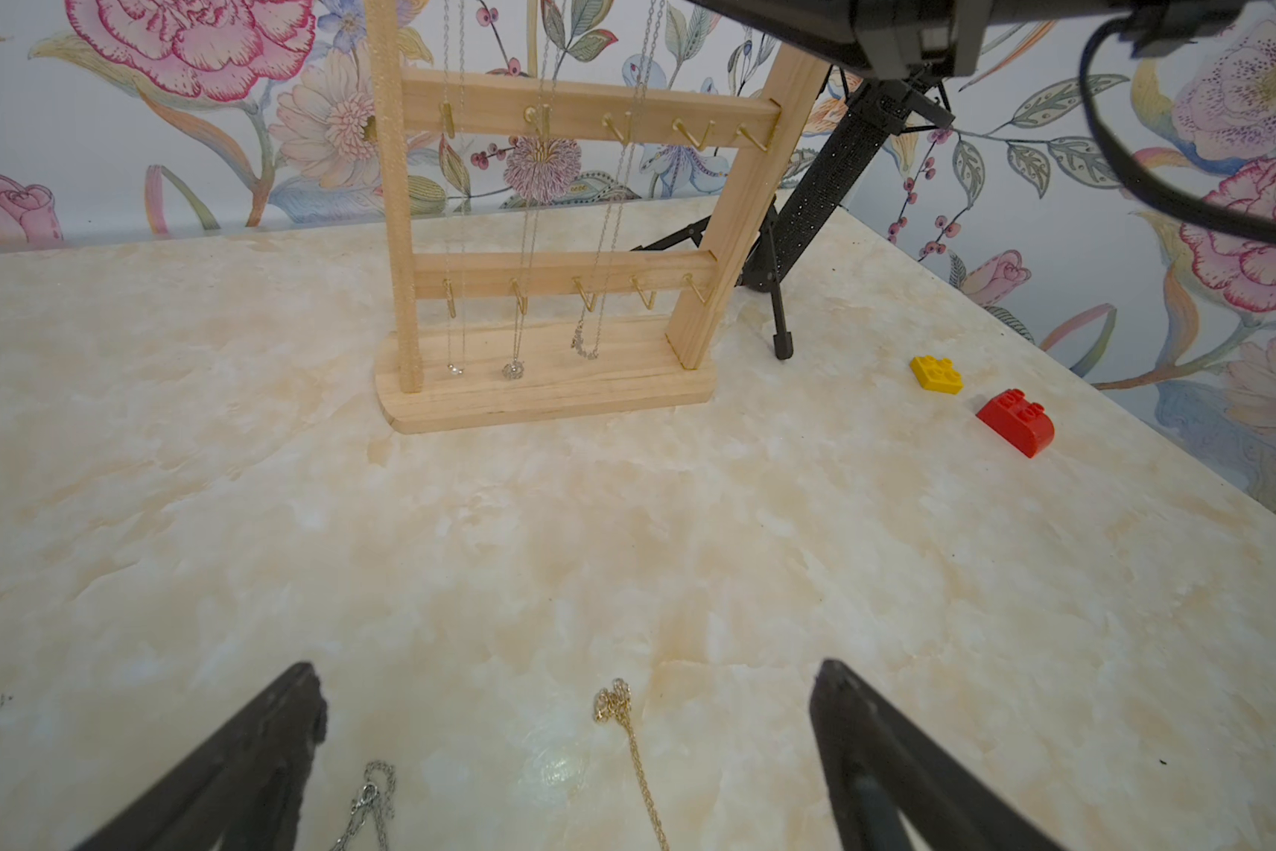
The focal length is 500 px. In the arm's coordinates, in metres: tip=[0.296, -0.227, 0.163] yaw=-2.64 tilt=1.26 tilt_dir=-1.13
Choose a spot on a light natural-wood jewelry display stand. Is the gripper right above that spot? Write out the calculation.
Light natural-wood jewelry display stand: at (653, 368)
Where the gripper would land: (510, 825)
Error right in the image ≈ 0.089 m
Error up in the image ≈ 0.259 m
Image right, in the arm's axes = (cos(yaw), sin(yaw)) = (cos(-2.64), sin(-2.64)) = (-0.877, -0.481)
Image up, in the arm's axes = (-sin(yaw), cos(yaw)) = (0.481, -0.877)
Move = error right × image right + error up × image up = 0.089 × (-0.877, -0.481) + 0.259 × (0.481, -0.877) = (0.047, -0.270) m
Goal = tip + move = (0.296, -0.227) + (0.047, -0.270) = (0.343, -0.497) m
Distance to move = √(0.047² + (-0.270)²) = 0.274 m
Lined up (within 0.02 m)? 0.274 ≥ 0.02, so no
